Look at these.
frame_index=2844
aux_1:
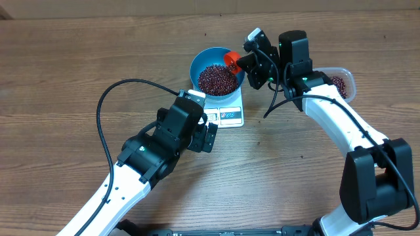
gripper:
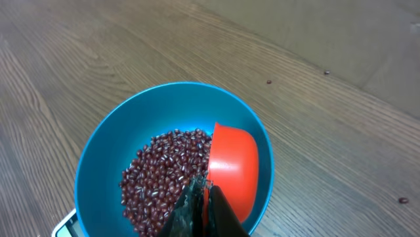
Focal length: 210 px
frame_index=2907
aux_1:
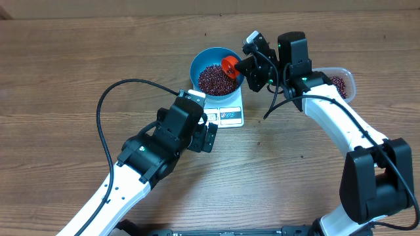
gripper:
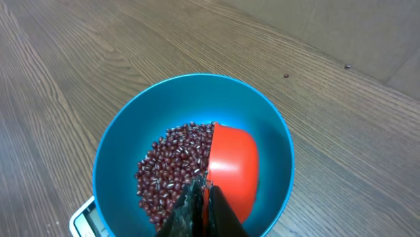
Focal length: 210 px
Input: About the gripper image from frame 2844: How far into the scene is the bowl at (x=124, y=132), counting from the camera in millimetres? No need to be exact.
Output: about 229mm
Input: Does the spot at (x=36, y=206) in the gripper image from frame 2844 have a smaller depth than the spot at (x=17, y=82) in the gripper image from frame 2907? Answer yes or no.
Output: yes
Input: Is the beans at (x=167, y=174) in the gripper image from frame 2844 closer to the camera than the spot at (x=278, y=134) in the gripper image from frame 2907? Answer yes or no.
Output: no
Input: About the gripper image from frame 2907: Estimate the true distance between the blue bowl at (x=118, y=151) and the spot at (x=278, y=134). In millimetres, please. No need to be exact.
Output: about 151mm
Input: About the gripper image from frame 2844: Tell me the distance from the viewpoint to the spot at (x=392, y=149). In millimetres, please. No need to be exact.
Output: about 276mm
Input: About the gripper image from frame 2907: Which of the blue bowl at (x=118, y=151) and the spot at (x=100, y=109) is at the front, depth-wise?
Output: the blue bowl at (x=118, y=151)
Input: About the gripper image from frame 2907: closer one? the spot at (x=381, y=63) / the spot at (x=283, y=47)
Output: the spot at (x=381, y=63)
